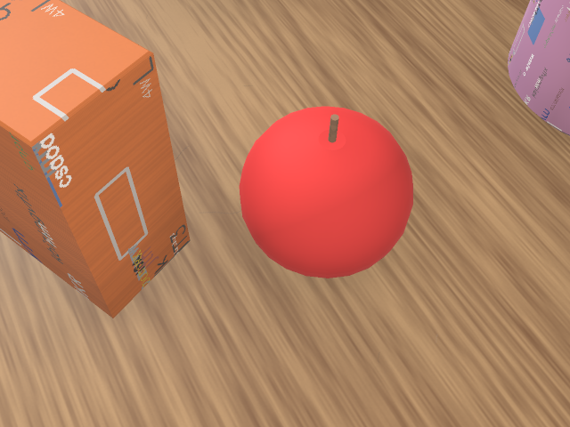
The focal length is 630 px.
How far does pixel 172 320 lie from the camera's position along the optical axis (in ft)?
0.730

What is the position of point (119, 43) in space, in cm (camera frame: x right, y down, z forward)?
(-4.3, -4.5, 16.5)

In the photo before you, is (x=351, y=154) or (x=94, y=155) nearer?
(x=94, y=155)

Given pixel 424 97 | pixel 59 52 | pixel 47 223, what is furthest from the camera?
pixel 424 97

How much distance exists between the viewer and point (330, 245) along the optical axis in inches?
7.73

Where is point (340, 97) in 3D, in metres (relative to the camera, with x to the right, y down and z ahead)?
(0.025, -0.053, 0.286)

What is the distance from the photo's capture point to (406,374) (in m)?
0.213

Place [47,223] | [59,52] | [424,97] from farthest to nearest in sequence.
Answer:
[424,97], [47,223], [59,52]

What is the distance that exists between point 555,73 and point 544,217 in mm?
59

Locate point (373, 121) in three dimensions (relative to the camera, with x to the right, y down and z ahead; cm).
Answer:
(3.0, -3.1, 21.2)

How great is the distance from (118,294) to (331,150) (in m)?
0.088

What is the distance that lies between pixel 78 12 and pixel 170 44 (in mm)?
135

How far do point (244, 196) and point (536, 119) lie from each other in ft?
0.487

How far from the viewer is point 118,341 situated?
0.715ft

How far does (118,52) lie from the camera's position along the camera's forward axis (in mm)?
164

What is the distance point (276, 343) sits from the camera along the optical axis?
0.717 feet

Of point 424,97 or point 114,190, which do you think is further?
point 424,97

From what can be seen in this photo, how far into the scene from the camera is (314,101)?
0.933 ft

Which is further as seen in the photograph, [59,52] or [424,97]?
[424,97]

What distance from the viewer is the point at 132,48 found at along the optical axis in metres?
0.164

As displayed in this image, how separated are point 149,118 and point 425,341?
120mm

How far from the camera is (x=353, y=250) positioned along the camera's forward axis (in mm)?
199

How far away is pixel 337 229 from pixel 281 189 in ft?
0.069
